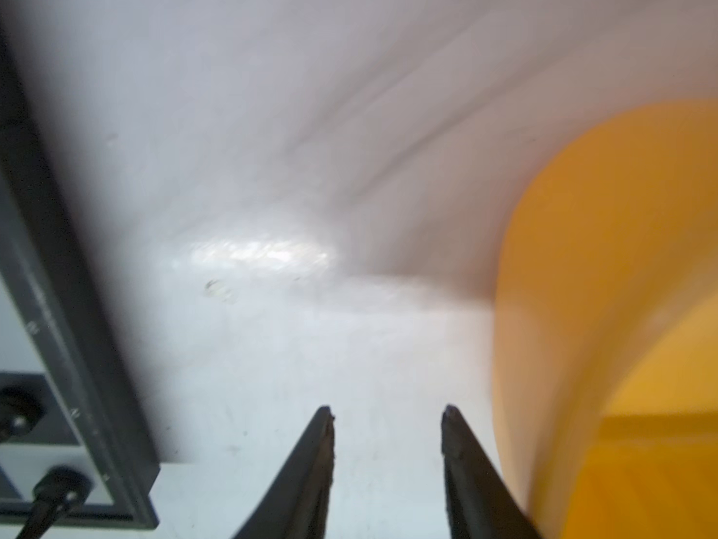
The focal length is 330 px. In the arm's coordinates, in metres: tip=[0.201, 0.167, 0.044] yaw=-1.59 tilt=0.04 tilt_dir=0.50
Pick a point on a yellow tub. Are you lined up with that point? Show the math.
Yellow tub: at (715, 320)
Spot straight below the gripper: (383, 344)
Offset right in the image ≈ 0.123 m
Offset up in the image ≈ 0.010 m
Image right, in the arm's axes = (cos(yaw), sin(yaw)) = (cos(-1.59), sin(-1.59)) = (-0.019, -1.000)
Image up, in the arm's axes = (-sin(yaw), cos(yaw)) = (1.000, -0.019)
Move = offset right × image right + offset up × image up = 0.123 × (-0.019, -1.000) + 0.010 × (1.000, -0.019) = (0.008, -0.123) m
Goal = tip + move = (0.201, 0.167) + (0.008, -0.123) = (0.209, 0.044) m
Distance to move = √(0.008² + (-0.123)²) = 0.123 m
Lined up (within 0.02 m)? 0.123 ≥ 0.02, so no
